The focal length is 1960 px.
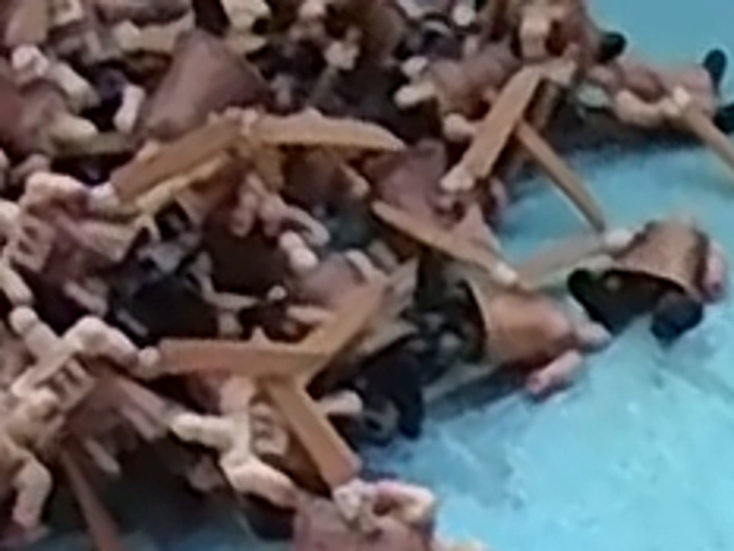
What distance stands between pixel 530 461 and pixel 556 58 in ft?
0.47

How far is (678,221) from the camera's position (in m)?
0.62

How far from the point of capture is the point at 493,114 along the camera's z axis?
2.055ft

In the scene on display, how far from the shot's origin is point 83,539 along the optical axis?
537 millimetres

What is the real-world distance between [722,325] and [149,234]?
7.30 inches

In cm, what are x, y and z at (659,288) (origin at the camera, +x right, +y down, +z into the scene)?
(8.7, 0.4, 59.5)

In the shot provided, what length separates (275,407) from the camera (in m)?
0.51

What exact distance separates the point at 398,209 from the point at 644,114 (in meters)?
0.10

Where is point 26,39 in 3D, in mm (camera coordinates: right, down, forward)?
(-102, -71, 583)

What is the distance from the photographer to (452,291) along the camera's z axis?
58.1 centimetres

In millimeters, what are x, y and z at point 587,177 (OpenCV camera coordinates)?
(73, -33, 662)

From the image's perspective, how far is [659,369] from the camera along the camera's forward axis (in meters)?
0.59

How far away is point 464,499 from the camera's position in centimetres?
54.7

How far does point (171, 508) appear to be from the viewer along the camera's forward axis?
1.790 feet

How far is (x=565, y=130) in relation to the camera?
0.66m
